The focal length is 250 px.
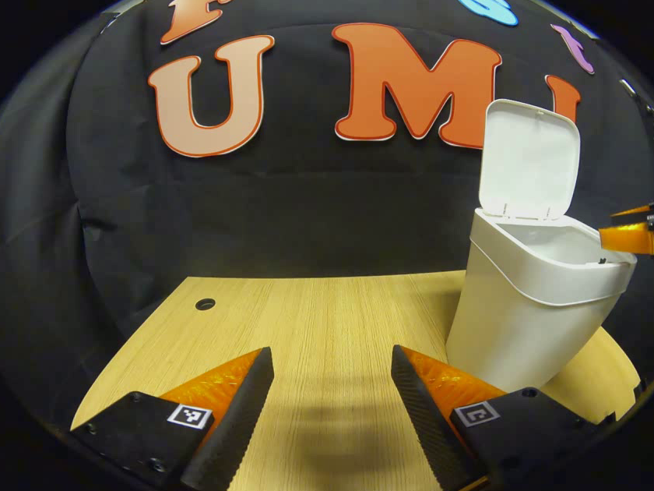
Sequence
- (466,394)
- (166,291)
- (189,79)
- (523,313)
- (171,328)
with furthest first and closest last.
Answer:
(166,291) > (171,328) > (189,79) > (523,313) > (466,394)

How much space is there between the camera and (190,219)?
0.53 m

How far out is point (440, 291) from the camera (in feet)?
1.86

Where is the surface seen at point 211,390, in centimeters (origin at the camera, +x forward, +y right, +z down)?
(8.7, -5.3, 7.4)

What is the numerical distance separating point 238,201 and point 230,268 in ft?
0.70

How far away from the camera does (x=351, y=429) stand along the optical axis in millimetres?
257

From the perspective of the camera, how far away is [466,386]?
3.33 inches

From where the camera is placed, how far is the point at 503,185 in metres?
0.29

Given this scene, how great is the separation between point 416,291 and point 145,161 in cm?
74.7

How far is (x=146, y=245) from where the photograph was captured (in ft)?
1.76

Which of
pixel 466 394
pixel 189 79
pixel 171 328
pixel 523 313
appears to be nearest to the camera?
pixel 466 394

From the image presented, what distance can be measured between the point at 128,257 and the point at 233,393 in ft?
2.07

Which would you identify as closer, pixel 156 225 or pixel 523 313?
pixel 523 313

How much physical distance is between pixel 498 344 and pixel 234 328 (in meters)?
0.48

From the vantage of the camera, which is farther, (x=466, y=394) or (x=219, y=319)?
(x=219, y=319)

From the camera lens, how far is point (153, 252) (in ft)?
1.83

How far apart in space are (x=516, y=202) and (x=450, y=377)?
34.2 centimetres

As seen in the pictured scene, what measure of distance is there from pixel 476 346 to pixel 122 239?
0.78 metres

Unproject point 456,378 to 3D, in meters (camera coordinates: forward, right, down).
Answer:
(0.093, 0.063, 0.073)

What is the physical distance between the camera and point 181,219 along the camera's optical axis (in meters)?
0.52

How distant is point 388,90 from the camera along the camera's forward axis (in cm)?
37.5

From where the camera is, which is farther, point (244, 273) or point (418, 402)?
point (244, 273)

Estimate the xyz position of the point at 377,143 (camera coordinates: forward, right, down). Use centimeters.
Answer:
(44.4, 9.9, -22.6)
